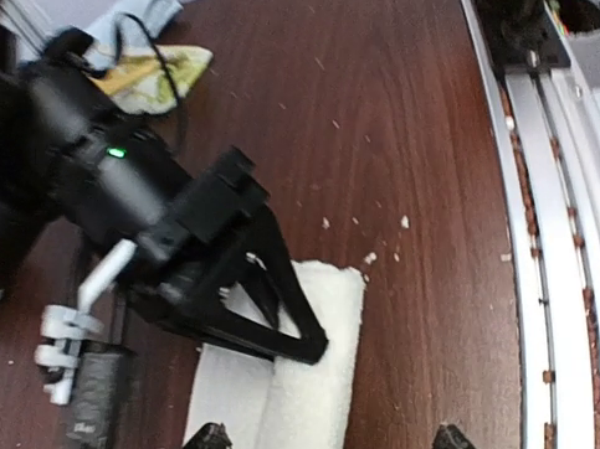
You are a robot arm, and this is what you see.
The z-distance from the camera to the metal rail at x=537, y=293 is 21.6 centimeters.
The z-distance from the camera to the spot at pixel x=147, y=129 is 18.7 centimeters.
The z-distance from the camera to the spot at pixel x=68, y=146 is 16.4 centimeters.
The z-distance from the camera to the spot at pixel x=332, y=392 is 20.0 centimeters.
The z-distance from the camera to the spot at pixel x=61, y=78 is 16.7 centimeters.
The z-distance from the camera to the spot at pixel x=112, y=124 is 17.6 centimeters.
